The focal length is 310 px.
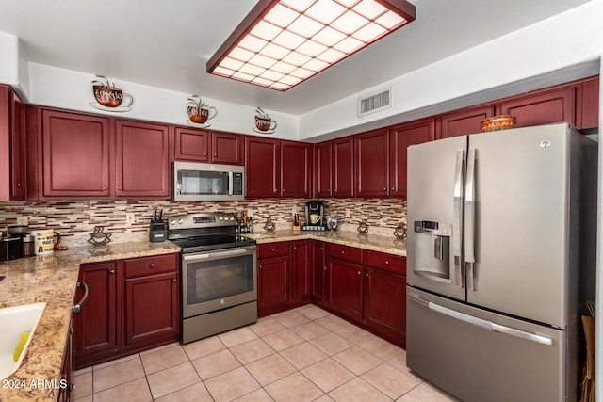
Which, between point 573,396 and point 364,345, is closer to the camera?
point 573,396

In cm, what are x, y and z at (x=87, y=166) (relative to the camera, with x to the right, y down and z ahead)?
(-186, -30, 265)

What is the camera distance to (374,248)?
2836 millimetres

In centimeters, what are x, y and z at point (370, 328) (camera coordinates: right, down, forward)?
(68, 124, 298)

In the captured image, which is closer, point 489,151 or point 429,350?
point 489,151

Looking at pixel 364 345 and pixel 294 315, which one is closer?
pixel 364 345

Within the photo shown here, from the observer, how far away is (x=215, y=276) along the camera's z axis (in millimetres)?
2943

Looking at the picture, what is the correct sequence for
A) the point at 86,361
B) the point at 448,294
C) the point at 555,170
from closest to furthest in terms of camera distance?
the point at 555,170
the point at 448,294
the point at 86,361

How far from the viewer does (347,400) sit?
2.04m

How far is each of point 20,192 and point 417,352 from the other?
313cm

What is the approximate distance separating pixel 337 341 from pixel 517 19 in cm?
278

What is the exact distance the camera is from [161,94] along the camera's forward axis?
3039 millimetres

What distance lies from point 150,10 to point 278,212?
9.02 feet

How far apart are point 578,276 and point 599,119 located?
887 mm

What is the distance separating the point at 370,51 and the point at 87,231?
294cm

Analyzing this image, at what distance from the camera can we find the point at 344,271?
128 inches

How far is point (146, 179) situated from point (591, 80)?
3.43 metres

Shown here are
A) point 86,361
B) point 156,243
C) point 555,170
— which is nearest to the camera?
point 555,170

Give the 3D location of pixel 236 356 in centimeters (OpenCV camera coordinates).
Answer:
(-55, 131, 258)

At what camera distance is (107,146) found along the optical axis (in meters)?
2.73

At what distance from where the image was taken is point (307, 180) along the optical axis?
158 inches

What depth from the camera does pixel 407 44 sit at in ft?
7.06

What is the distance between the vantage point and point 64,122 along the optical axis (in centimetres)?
256
